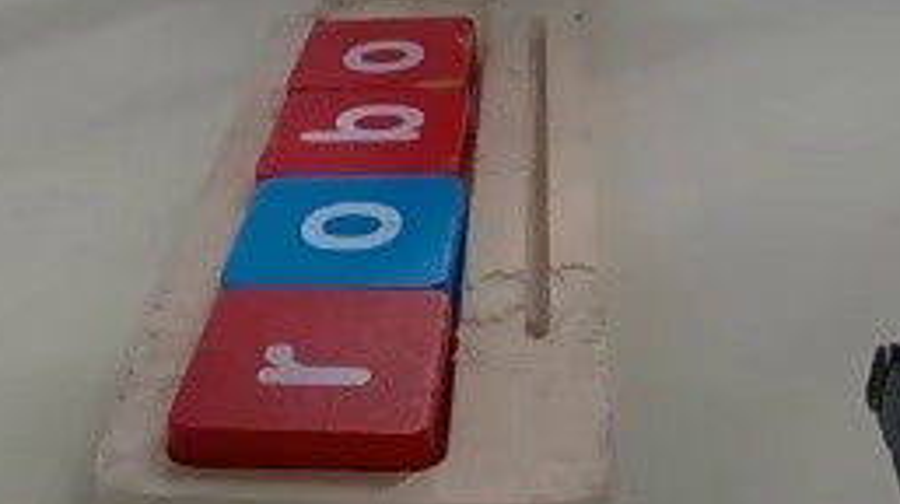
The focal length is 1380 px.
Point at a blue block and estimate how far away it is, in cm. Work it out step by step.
Location: (316, 236)
Edge pixels: (239, 232), (464, 232)
Size in pixels = 464 − 239 = 225 px
True size ≈ 3.3 cm
Depth = focal length × true size / size in pixels = 1380 × 3.3 / 225 = 20.2 cm
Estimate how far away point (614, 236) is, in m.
0.215
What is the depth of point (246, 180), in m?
0.226
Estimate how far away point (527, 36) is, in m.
0.264
